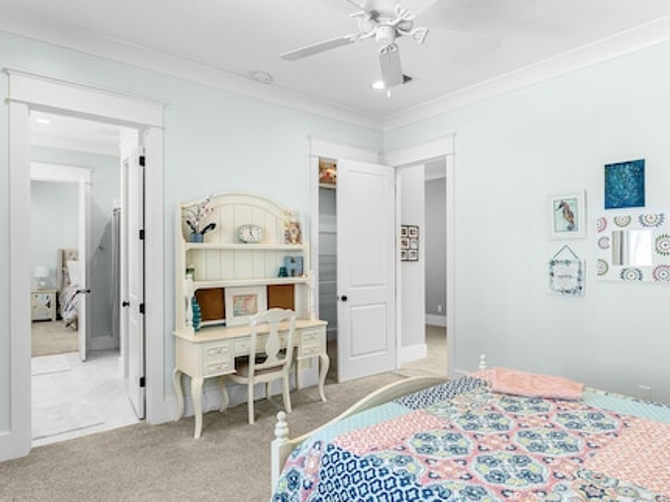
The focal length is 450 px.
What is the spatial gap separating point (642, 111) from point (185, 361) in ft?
12.2

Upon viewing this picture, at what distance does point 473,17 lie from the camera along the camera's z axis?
109 inches

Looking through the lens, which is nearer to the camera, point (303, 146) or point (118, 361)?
point (303, 146)

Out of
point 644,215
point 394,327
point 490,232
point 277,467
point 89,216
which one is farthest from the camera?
point 89,216

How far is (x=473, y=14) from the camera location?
8.95 feet

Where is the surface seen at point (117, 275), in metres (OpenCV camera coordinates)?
(-2.88, 0.34, 6.32)

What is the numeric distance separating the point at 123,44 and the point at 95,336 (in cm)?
422

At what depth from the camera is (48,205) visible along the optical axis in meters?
8.30

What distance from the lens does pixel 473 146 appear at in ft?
13.2

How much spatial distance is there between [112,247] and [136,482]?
4.32m

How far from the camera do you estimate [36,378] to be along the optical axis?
16.0 feet

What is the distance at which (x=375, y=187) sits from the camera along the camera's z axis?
4726 millimetres

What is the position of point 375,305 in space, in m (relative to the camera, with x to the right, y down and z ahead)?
(0.45, 0.58, 4.71)

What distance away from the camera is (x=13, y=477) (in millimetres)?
2809

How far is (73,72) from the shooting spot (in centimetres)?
328

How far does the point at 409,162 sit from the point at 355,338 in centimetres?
192

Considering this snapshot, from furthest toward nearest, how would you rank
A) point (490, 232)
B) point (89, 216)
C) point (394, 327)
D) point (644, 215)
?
point (89, 216)
point (394, 327)
point (490, 232)
point (644, 215)

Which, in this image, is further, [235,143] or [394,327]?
[394,327]

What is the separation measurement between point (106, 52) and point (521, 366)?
3935mm

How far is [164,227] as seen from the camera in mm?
3642

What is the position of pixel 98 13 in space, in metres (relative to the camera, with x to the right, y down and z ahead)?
(-1.47, -1.49, 3.01)

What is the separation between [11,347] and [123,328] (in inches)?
56.6

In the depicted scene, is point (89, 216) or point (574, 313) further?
point (89, 216)
